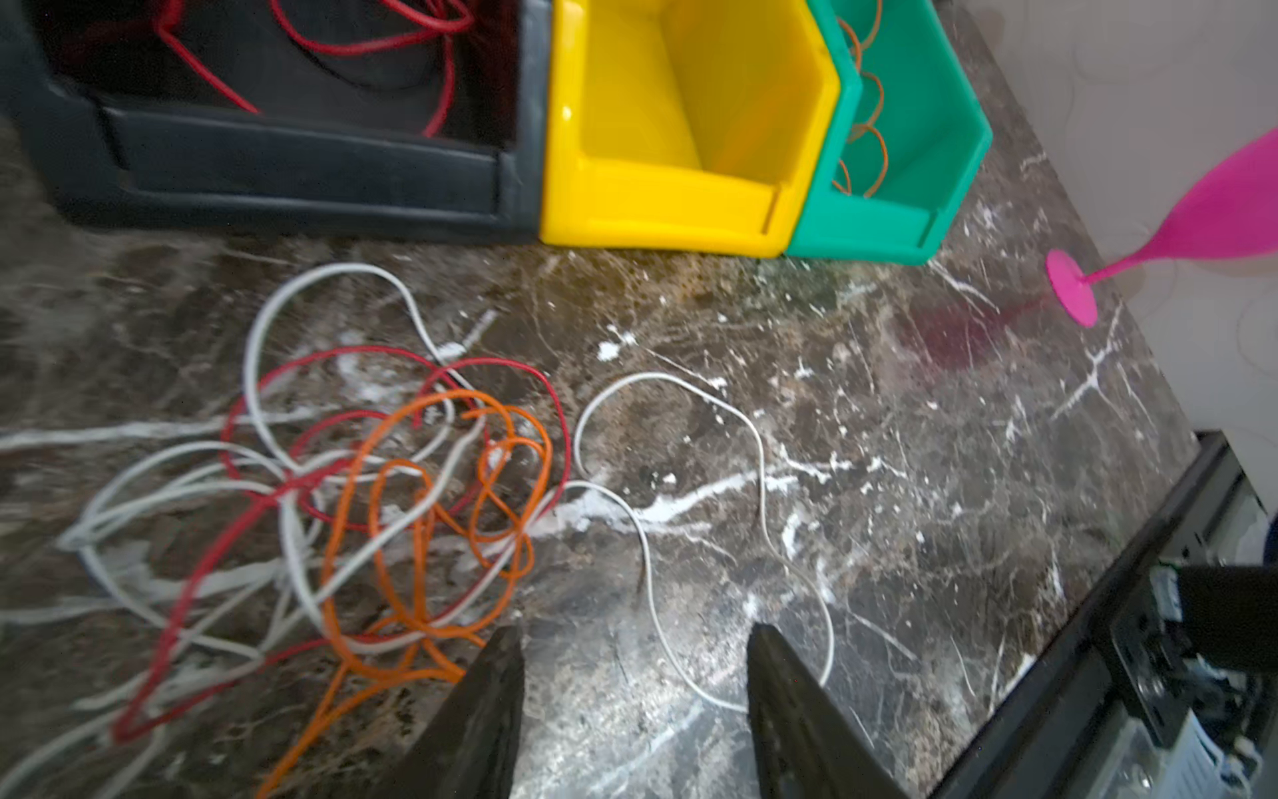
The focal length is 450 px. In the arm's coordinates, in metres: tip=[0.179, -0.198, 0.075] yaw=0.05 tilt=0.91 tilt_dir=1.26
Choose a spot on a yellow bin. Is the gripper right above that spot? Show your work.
Yellow bin: at (694, 90)
Going straight down, the gripper lands at: (549, 625)
Offset right in the picture ≈ 0.060 m
Offset up in the picture ≈ 0.252 m
Picture right, in the arm's axes = (cos(yaw), sin(yaw)) = (cos(0.05), sin(0.05)) = (0.999, 0.050)
Picture up, in the arm's axes = (-sin(yaw), cos(yaw)) = (-0.050, 0.999)
Move = offset right · picture right + offset up · picture up = 0.060 · (0.999, 0.050) + 0.252 · (-0.050, 0.999) = (0.047, 0.255) m
Target = tip + move = (0.179, -0.198) + (0.047, 0.255) = (0.226, 0.057) m
Distance to move = √(0.047² + 0.255²) = 0.259 m
Lined up (within 0.02 m)? 0.259 ≥ 0.02, so no
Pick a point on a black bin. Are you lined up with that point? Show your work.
Black bin: at (144, 148)
Going straight down, the gripper lands at: (549, 625)
Offset right in the picture ≈ -0.119 m
Offset up in the picture ≈ 0.105 m
Picture right, in the arm's axes = (cos(yaw), sin(yaw)) = (cos(0.05), sin(0.05)) = (0.999, 0.050)
Picture up, in the arm's axes = (-sin(yaw), cos(yaw)) = (-0.050, 0.999)
Move = offset right · picture right + offset up · picture up = -0.119 · (0.999, 0.050) + 0.105 · (-0.050, 0.999) = (-0.124, 0.099) m
Target = tip + move = (0.179, -0.198) + (-0.124, 0.099) = (0.055, -0.099) m
Distance to move = √((-0.124)² + 0.099²) = 0.159 m
Lined up (within 0.02 m)? 0.159 ≥ 0.02, so no
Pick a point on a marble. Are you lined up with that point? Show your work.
Marble: at (978, 437)
Going straight down, the gripper lands at: (549, 625)
Offset right in the picture ≈ 0.278 m
Offset up in the picture ≈ 0.096 m
Picture right, in the arm's axes = (cos(yaw), sin(yaw)) = (cos(0.05), sin(0.05)) = (0.999, 0.050)
Picture up, in the arm's axes = (-sin(yaw), cos(yaw)) = (-0.050, 0.999)
Move = offset right · picture right + offset up · picture up = 0.278 · (0.999, 0.050) + 0.096 · (-0.050, 0.999) = (0.273, 0.110) m
Target = tip + move = (0.179, -0.198) + (0.273, 0.110) = (0.452, -0.088) m
Distance to move = √(0.273² + 0.110²) = 0.294 m
Lined up (within 0.02 m)? 0.294 ≥ 0.02, so no
